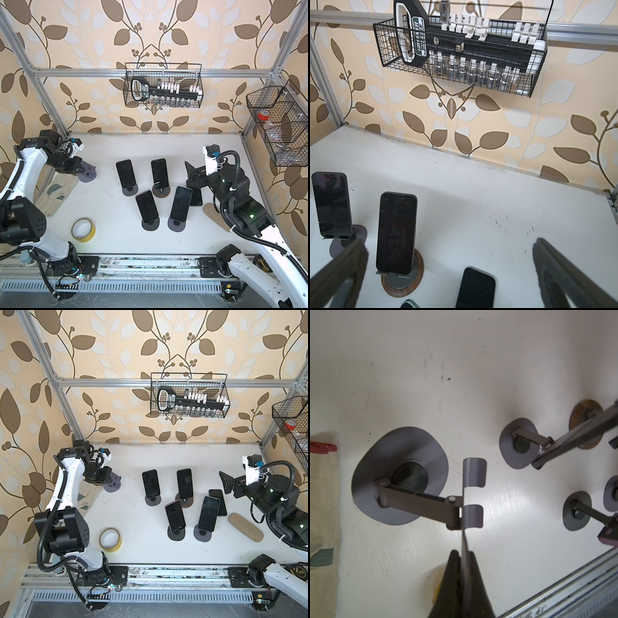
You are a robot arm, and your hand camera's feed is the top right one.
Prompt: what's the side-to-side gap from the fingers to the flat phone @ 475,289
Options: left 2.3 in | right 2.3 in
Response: right 2.3 in

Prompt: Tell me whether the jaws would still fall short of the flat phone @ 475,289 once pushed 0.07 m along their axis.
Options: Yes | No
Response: Yes

